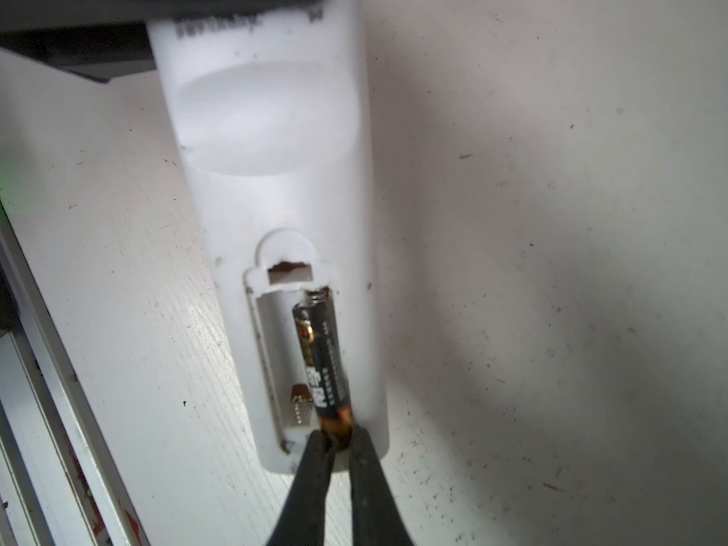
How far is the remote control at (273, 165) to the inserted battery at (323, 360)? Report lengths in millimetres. Close to 51 millimetres.
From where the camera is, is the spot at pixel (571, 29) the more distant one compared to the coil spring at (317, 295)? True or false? True
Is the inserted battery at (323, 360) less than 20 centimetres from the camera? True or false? True
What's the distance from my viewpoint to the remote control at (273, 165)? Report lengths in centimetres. Looks like 7.3 centimetres.
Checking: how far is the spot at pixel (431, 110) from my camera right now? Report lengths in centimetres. That's 21.5 centimetres.
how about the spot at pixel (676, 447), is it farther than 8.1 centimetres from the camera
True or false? True
